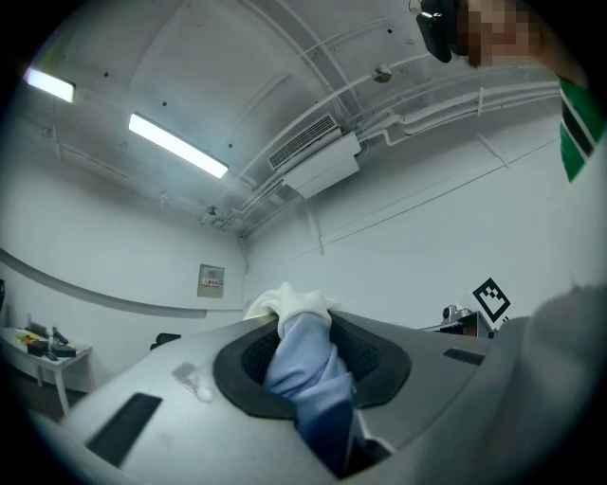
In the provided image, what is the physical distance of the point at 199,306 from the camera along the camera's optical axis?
6.169 ft

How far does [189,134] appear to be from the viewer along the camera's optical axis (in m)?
1.29

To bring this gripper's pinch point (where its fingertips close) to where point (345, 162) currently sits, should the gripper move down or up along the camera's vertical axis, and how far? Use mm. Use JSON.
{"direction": "up", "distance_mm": 1014}

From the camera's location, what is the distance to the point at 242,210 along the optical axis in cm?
240.6

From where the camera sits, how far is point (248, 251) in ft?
9.73

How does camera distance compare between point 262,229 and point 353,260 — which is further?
point 262,229

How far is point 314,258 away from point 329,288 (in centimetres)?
46.3

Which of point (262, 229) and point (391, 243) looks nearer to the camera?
point (391, 243)

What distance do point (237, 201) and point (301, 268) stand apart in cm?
162.7

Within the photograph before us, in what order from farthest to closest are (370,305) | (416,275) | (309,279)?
(309,279), (370,305), (416,275)

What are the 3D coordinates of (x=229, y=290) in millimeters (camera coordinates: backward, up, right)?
(-2404, -899, -1444)

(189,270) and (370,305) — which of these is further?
(189,270)

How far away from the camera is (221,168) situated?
1.34 meters

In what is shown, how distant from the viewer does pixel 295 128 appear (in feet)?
5.12

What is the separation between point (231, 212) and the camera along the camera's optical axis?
2.40 metres

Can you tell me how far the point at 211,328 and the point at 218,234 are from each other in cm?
174.8

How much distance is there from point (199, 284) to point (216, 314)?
1.959 ft

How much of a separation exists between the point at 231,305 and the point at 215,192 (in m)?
2.02

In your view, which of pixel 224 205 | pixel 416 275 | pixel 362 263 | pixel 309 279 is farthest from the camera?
pixel 224 205

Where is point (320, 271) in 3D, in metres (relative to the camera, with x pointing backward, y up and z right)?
(-1.833, -0.382, 0.170)

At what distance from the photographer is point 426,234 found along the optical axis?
3.952 feet

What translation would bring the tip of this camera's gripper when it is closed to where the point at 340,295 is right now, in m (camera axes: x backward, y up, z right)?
(-1.472, -0.561, 0.373)

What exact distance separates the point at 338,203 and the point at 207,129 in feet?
6.68

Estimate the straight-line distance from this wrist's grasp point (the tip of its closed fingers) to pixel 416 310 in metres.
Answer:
1.52

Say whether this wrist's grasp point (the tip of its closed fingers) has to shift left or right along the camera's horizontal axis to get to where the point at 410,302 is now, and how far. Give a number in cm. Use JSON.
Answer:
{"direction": "right", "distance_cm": 97.0}

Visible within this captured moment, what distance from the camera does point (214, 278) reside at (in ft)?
7.47

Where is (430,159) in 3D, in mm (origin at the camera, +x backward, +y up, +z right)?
(-1309, 1025, 1524)
